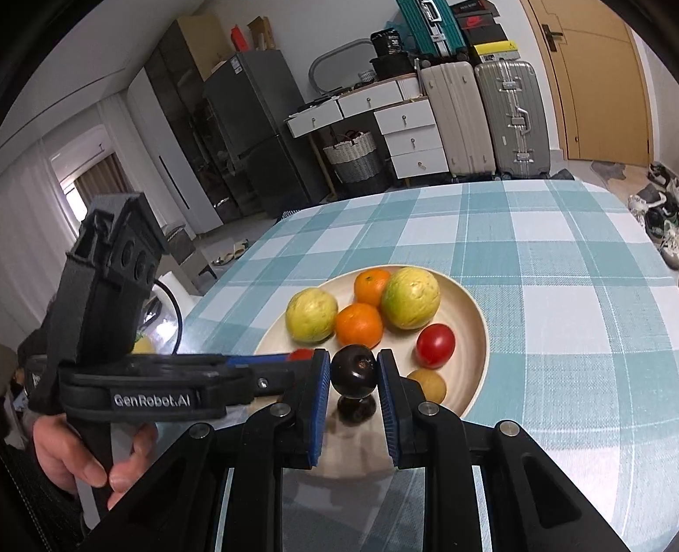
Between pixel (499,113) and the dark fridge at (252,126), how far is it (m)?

1.77 meters

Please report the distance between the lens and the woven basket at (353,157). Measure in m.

1.72 meters

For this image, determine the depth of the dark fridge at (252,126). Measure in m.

1.84 meters

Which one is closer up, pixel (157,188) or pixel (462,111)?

pixel (462,111)

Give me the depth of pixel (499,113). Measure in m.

1.13 meters

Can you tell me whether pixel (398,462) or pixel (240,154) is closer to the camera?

pixel (398,462)

